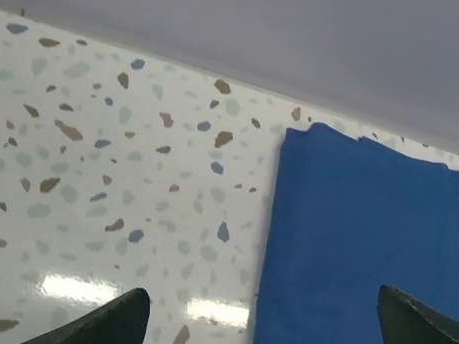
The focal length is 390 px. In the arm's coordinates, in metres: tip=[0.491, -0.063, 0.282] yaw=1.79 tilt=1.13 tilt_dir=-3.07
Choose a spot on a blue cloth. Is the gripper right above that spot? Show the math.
Blue cloth: at (369, 216)
Where the gripper would land: (195, 318)
Gap right in the picture: about 0.185 m
Gap up in the picture: about 0.113 m
Picture right, in the arm's axes = (cos(yaw), sin(yaw)) = (cos(1.79), sin(1.79)) = (-0.217, 0.976)
Picture up, in the arm's axes = (-sin(yaw), cos(yaw)) = (-0.976, -0.217)
Move = gap right * picture right + gap up * picture up = 0.185 * (-0.217, 0.976) + 0.113 * (-0.976, -0.217) = (-0.150, 0.156) m
Target = tip + move = (0.491, -0.063) + (-0.150, 0.156) = (0.341, 0.093) m
Length of the move = sqrt((-0.150)^2 + 0.156^2) = 0.216 m
Lined up (within 0.02 m)? 0.216 >= 0.02, so no
